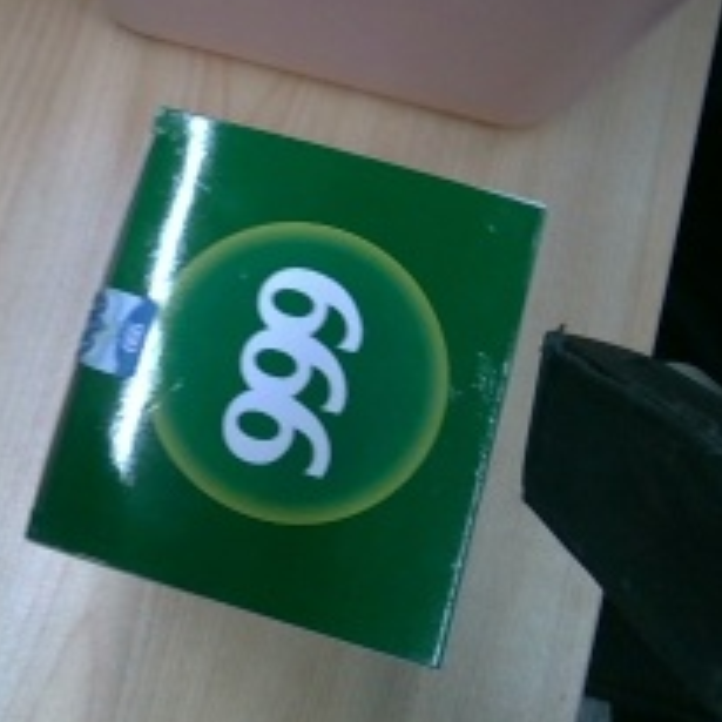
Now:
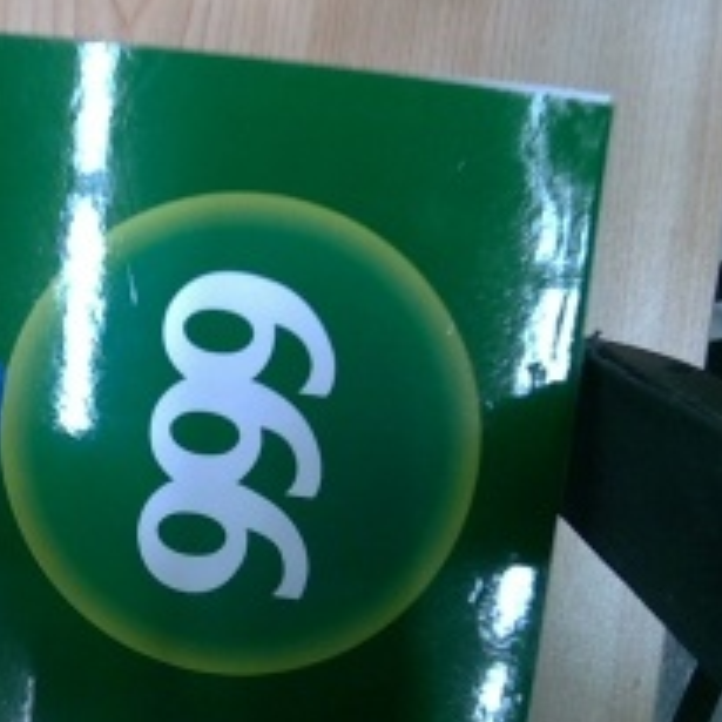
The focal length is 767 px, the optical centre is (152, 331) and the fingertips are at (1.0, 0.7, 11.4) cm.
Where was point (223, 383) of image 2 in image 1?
[292, 335]
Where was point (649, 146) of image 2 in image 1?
[601, 278]
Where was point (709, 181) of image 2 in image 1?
[643, 311]
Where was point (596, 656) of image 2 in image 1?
[530, 670]
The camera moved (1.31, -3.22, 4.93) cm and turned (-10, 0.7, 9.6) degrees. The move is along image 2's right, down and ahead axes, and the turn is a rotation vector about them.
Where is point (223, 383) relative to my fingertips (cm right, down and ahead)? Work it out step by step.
Match in image 1: (292, 335)
Lens distortion: small
Without the rotation = (292, 335) rotated by (10, -0.7, -9.6) degrees = (272, 177)
Parallax in y = 177 - 383 = -206 px
Pixels from centre = 177 - 331 = -154 px
Depth = (focal length · move down - pixels from centre · move ahead) / parallax = (767 · (-3.22) - (-154) · 4.93) / (-206) = (-2469.74 - (-759.22)) / (-206) = -1710.52 / (-206) = 8.3 cm
Right of the camera = (x - centre x) · depth / focal length = (223 - 152) · 8.3 / 767 = 0.8 cm
Down from the camera = (y - centre y) · depth / focal length = (383 - 331) · 8.3 / 767 = 0.6 cm
Offset = (right, down, depth) - fingertips = (0.8, 0.6, 8.3) - (1.0, 0.7, 11.4) = (-0.2, -0.1, -3.1) cm
If I closed now, would that point be between the fingertips? maybe
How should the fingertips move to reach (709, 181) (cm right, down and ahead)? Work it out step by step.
Match in image 1: (643, 311)
Lens distortion: small
Without the rotation = (643, 311) rotated by (10, -0.7, -9.6) degrees = (622, 93)
Parallax in y = 93 - 181 = -88 px
Pixels from centre = 93 - 331 = -238 px
Depth = (focal length · move down - pixels from centre · move ahead) / parallax = (767 · (-3.22) - (-238) · 4.93) / (-88) = (-2469.74 - (-1173.34)) / (-88) = -1296.4 / (-88) = 14.7 cm
Right of the camera ≈ 10.8 cm
Down from the camera ≈ -2.9 cm
Offset = (right, down, depth) - fingertips = (10.8, -2.9, 14.7) - (1.0, 0.7, 11.4) = (9.8, -3.6, 3.3) cm
If I closed now, would that point be between the fingertips? no
